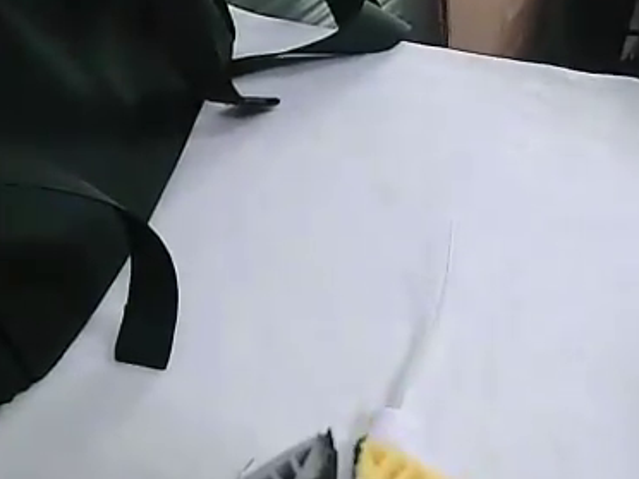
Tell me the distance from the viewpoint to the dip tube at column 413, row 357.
31.7 centimetres
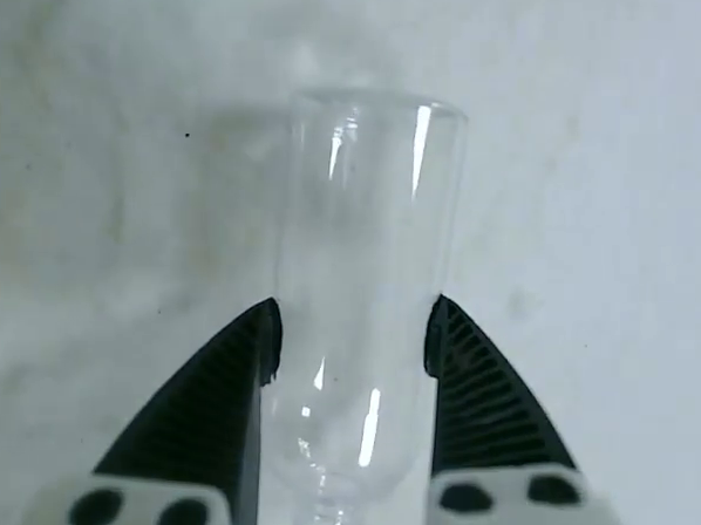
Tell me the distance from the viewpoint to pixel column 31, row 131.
11.4 centimetres
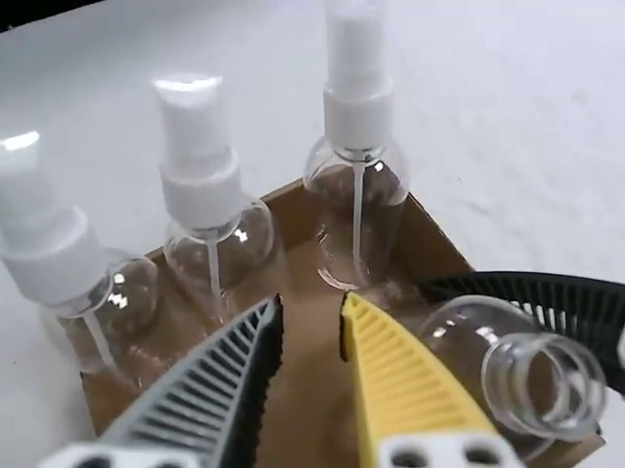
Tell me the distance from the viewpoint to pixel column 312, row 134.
30.1 centimetres
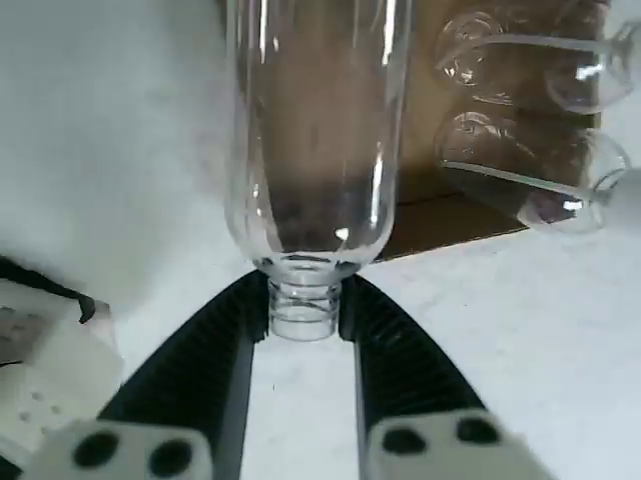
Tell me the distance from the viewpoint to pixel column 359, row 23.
10.7 centimetres
